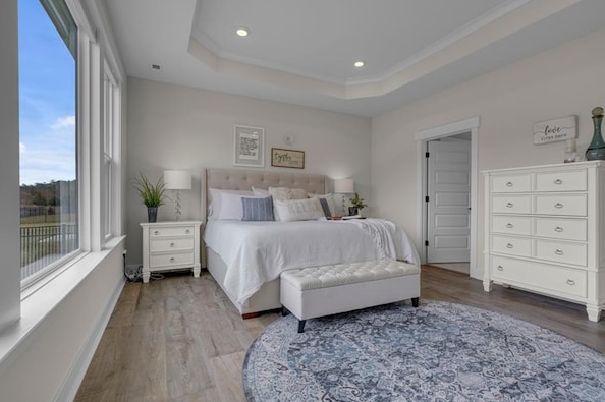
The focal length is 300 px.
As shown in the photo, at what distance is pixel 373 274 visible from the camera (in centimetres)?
248

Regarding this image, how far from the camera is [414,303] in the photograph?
274cm

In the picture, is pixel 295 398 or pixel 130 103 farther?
pixel 130 103

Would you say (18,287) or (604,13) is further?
(604,13)

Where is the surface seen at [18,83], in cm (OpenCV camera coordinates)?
(-102, -42, 112)

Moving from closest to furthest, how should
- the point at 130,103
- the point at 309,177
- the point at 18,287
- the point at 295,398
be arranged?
1. the point at 18,287
2. the point at 295,398
3. the point at 130,103
4. the point at 309,177

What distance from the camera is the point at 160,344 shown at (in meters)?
2.06

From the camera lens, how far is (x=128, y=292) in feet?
10.5

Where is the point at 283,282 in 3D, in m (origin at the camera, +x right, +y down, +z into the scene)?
(-0.15, 0.68, 2.49)

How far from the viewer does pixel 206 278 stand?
3820mm

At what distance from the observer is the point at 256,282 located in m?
2.41

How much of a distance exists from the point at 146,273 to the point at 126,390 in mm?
2255

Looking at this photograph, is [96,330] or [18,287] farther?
[96,330]

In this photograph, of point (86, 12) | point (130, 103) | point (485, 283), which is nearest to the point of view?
point (86, 12)

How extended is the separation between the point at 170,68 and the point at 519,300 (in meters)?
4.70

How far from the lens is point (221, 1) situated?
9.13 feet

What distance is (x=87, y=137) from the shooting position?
2.25 meters

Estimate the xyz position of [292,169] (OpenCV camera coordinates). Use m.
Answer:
(-0.15, -0.53, 5.01)

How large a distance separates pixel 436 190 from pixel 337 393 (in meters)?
3.94

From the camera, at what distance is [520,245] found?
117 inches

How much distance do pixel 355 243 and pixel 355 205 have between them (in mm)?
2043

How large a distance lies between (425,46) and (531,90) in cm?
127

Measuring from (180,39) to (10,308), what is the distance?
9.31ft
